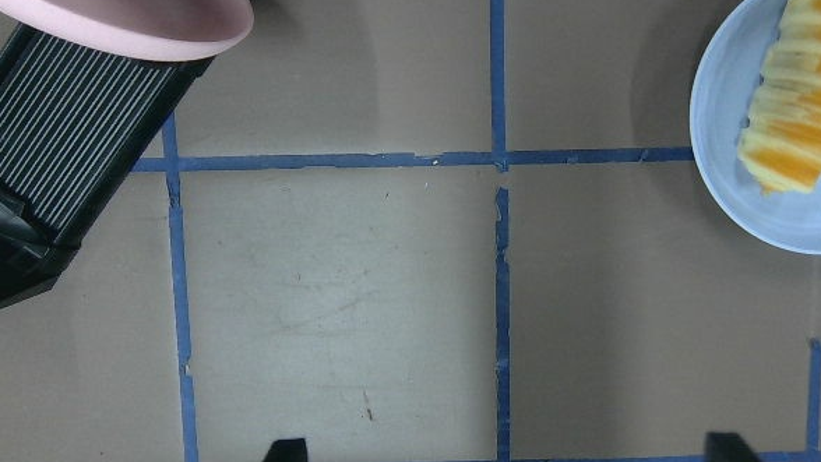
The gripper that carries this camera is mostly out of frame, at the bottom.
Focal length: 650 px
the bread located at (810, 97) offset from gripper (L/R) (mm) = right by 222
Wrist camera up/down from the gripper's centerline toward the bread located at (810, 97) = up
the bread located at (810, 97) forward offset from the jaw tips along the gripper's axis (mm) = 281
